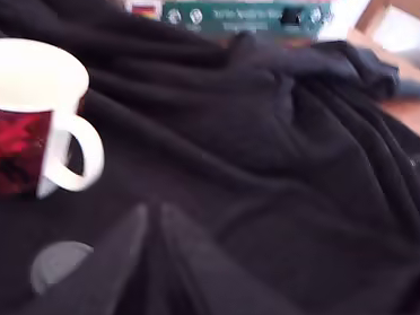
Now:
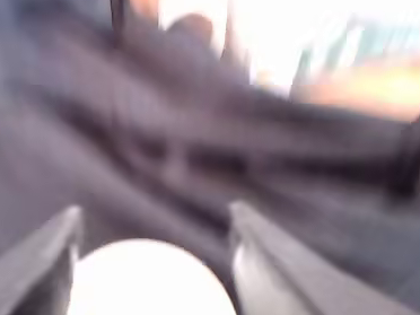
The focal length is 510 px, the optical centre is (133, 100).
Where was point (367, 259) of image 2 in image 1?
[188, 108]
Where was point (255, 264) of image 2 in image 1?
on the gripper
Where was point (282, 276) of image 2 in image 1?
on the gripper
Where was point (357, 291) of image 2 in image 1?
on the gripper
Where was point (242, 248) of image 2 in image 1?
on the gripper
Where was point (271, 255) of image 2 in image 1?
on the gripper
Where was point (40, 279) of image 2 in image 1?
on the gripper
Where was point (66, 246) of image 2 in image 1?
on the gripper
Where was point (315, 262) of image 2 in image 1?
on the gripper
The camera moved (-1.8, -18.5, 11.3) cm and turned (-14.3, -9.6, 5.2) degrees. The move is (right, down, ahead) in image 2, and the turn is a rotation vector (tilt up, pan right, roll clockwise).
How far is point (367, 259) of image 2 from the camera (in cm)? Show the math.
In image 1: (188, 108)
Lens distortion: small
With the camera's turn undone = (188, 108) rotated by (14.3, 9.6, -5.2) degrees = (275, -33)
Shift in y = -33 − 259 = -292 px
Pixels from centre = -33 − 100 = -133 px
Depth = (focal length × move down − pixels from centre × move ahead) / shift = (510 × (-18.5) − (-133) × 11.3) / (-292) = (-9435 − (-1502.9)) / (-292) = -7932.1 / (-292) = 27.2 cm
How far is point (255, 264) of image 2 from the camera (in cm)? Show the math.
In image 1: it moves with the camera, so can't triangulate
Depth by eye ≈ 11.0 cm
